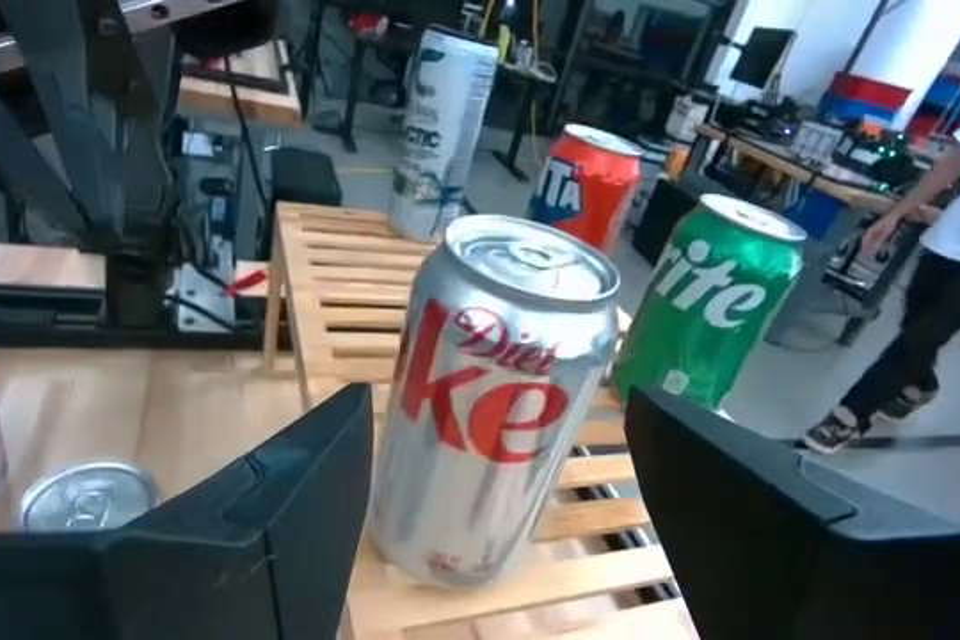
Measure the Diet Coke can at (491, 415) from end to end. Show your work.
True span ≈ 13.1 cm
Edges: (454, 586), (534, 223)
Span in the image = √((534 − 454)² + (586 − 223)²) = 372 px
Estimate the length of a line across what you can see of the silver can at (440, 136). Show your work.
True span ≈ 5.4 cm
Edges: (404, 127), (475, 145)
Span in the image = √((475 − 404)² + (145 − 127)²) = 73 px
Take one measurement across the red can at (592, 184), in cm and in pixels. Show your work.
True span ≈ 6.3 cm
Edges: (544, 164), (632, 202)
Span in the image = √((632 − 544)² + (202 − 164)²) = 96 px
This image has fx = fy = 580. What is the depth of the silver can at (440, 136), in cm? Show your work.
Distance from the camera = focal length × true span ÷ span in the image = 580 × 5.4 ÷ 73 = 42.9 cm
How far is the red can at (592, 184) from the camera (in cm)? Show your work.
Distance from the camera = focal length × true span ÷ span in the image = 580 × 6.3 ÷ 96 = 38.1 cm
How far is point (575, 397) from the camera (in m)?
0.167
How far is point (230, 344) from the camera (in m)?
0.557
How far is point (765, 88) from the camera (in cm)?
370.4
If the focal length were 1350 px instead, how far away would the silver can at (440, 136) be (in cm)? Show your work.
Distance from the camera = focal length × true span ÷ span in the image = 1350 × 5.4 ÷ 73 = 99.9 cm
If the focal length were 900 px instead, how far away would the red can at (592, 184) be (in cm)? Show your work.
Distance from the camera = focal length × true span ÷ span in the image = 900 × 6.3 ÷ 96 = 59.1 cm
